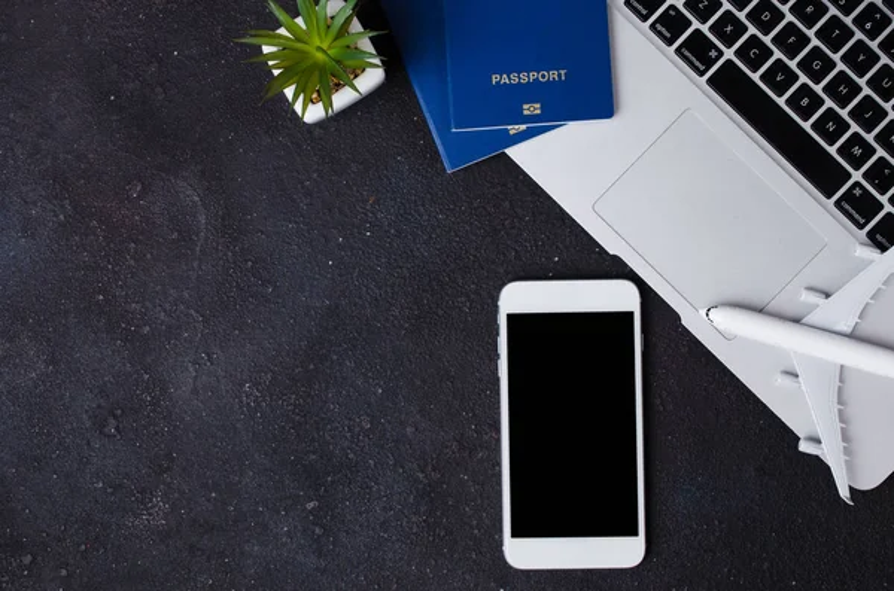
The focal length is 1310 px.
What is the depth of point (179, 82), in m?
0.751
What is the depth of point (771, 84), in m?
0.682
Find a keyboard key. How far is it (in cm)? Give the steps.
Pixel: (778, 128)
Edge pixels: (717, 69), (841, 188)
Size in the image = √((841 - 717)² + (188 - 69)²) = 172 px
Actual size ≈ 9.0 cm
Distance = focal length × actual size / size in the image = 1310 × 9.0 / 172 = 68.5 cm
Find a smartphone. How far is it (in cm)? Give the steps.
Pixel: (572, 425)
Edge pixels: (569, 282), (575, 567)
Size in the image = √((575 - 569)² + (567 - 282)²) = 285 px
Actual size ≈ 16.2 cm
Distance = focal length × actual size / size in the image = 1310 × 16.2 / 285 = 74.5 cm
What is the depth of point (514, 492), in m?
0.745
